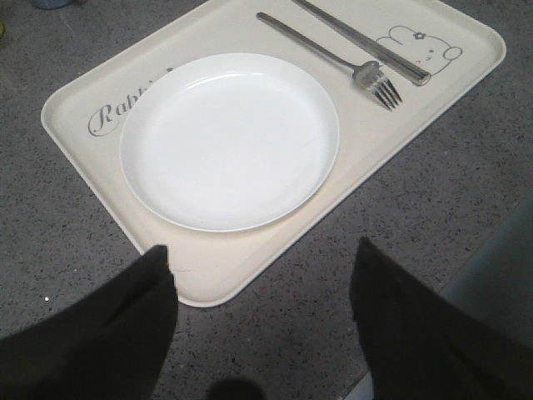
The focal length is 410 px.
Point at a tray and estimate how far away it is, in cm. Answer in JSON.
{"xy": [213, 266], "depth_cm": 30.3}
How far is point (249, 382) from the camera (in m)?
0.262
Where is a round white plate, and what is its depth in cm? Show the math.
Pixel: (230, 141)
Endpoints: (121, 142), (338, 142)
Apparent span = 338 − 121 = 217 px
Real span ≈ 18.2 cm
Distance from the camera = focal length × real span / apparent span = 410 × 18.2 / 217 = 34.4 cm
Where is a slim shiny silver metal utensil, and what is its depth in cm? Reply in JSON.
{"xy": [402, 66], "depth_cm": 38.8}
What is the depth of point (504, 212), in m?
0.307
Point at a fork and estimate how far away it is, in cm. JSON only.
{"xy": [367, 75], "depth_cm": 38.0}
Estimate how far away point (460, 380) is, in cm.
6.8
